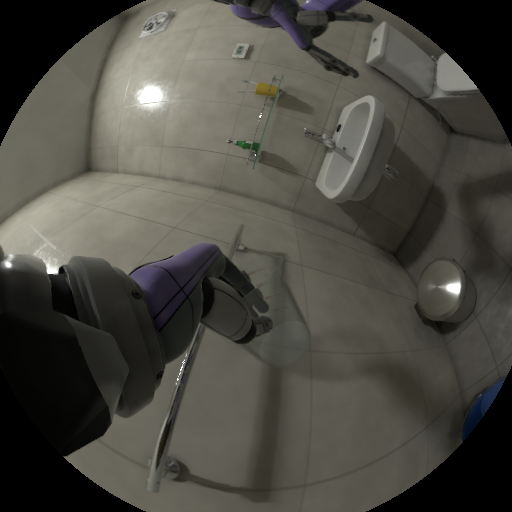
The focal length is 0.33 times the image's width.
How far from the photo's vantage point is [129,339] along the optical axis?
3.2 cm

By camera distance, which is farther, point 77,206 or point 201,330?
point 77,206

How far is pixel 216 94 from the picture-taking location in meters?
0.586

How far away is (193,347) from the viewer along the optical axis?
19.4 cm

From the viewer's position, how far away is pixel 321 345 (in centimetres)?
32.5

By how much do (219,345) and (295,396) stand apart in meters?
0.174

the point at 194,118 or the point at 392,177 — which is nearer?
the point at 392,177

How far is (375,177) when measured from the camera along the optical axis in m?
0.449

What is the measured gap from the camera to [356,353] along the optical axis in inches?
12.53

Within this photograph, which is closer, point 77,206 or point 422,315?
point 422,315

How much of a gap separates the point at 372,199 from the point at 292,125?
639mm

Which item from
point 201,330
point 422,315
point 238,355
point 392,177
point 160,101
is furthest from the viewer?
point 160,101

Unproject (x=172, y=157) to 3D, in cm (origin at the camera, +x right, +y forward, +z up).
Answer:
(-51.4, 82.0, 60.6)

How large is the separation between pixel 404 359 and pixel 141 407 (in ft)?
2.108

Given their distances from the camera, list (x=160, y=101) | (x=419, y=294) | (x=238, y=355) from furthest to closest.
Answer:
(x=160, y=101)
(x=419, y=294)
(x=238, y=355)

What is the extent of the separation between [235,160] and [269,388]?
38.16 inches

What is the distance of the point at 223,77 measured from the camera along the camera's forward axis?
51.8 cm

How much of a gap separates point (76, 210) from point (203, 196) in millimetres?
672

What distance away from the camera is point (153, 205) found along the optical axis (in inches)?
23.96

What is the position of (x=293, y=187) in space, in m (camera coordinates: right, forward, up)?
(0.210, 0.871, 0.384)

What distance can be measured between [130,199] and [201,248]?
78.5cm

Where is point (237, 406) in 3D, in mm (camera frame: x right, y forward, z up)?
(-30, 193, -244)

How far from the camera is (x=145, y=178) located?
864mm
